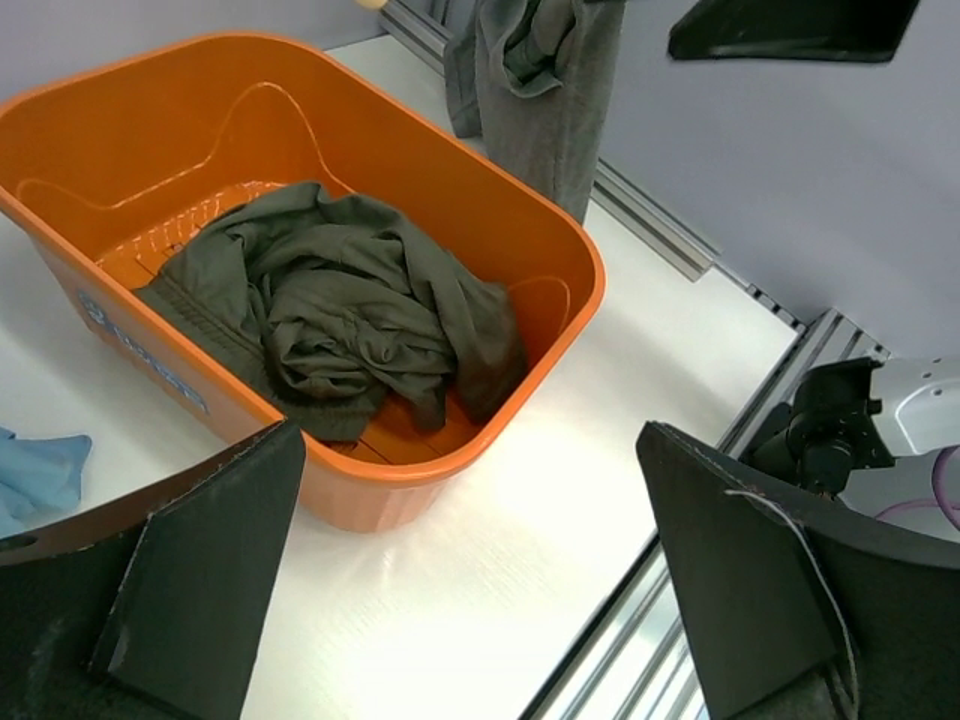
> What's the approach-axis offset to the shorts at pixel (345, 308) from the fingertips? [cm] Format: JSON
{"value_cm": 21.3}
> How far to go forward till I'm level with the basket at pixel (588, 279)? [cm] Format: JSON
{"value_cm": 24.5}
